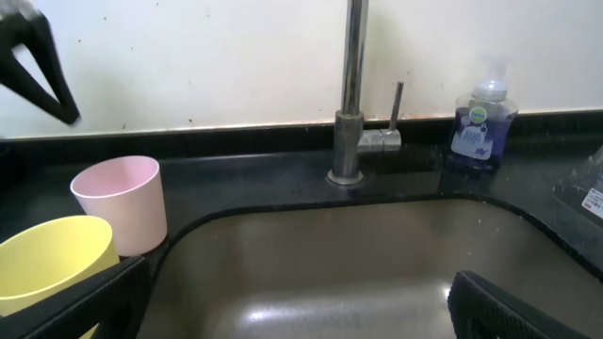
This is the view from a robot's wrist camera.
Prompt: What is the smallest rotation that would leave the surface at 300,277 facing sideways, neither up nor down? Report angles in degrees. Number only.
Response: 11

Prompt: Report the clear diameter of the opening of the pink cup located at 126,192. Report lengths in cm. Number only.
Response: 6.6

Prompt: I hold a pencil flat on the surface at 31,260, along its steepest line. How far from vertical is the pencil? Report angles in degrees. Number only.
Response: 20

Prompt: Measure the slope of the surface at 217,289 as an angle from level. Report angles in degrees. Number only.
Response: 81

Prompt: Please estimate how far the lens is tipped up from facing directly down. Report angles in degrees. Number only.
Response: 60

